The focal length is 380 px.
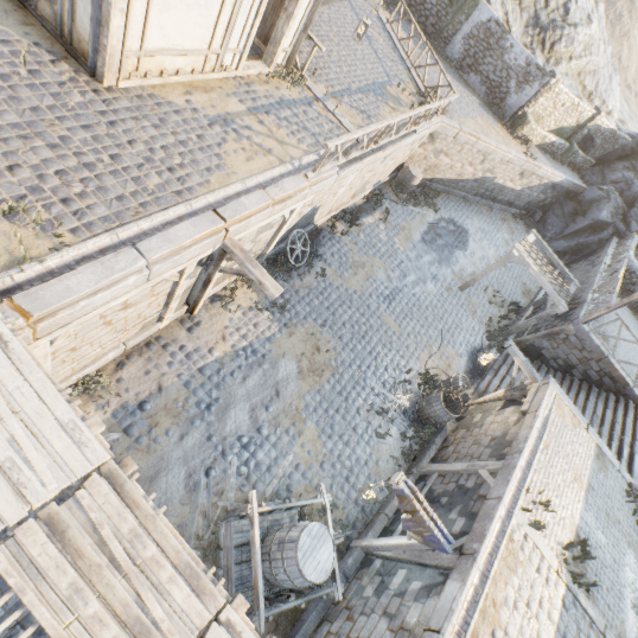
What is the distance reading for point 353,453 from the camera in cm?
1025

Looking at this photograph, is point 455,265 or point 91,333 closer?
point 91,333

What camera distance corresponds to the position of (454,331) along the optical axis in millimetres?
15217

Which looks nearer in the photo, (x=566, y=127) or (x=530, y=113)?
(x=530, y=113)

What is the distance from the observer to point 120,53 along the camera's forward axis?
712cm

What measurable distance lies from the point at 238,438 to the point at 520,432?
22.7ft

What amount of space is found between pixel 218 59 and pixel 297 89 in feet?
9.42

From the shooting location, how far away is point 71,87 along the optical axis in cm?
705

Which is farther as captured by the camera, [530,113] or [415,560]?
[530,113]

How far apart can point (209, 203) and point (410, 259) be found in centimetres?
1060

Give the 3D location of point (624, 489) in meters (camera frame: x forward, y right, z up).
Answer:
(10.15, 8.42, -4.68)

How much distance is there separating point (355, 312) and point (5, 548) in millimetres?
10255

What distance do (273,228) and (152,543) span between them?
24.6 ft

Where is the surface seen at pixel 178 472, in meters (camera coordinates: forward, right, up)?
(8.00, -2.87, -3.15)

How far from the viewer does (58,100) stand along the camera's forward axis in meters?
6.77

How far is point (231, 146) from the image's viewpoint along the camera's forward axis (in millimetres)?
8512

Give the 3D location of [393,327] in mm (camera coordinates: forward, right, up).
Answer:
(13422, 2667, -310)

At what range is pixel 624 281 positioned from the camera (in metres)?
18.1

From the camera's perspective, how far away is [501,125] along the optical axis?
2128cm

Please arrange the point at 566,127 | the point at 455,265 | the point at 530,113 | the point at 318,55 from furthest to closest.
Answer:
the point at 566,127
the point at 530,113
the point at 455,265
the point at 318,55

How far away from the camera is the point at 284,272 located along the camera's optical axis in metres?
11.7

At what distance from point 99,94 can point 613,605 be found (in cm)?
1466

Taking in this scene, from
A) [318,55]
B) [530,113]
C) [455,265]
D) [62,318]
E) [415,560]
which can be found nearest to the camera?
[62,318]
